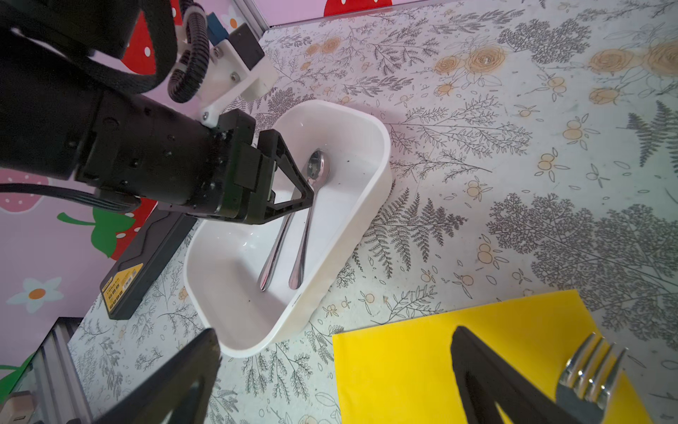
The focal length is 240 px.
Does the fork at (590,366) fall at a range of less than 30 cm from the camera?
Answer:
Yes
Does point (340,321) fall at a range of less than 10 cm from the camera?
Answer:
No
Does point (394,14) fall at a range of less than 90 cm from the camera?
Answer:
Yes
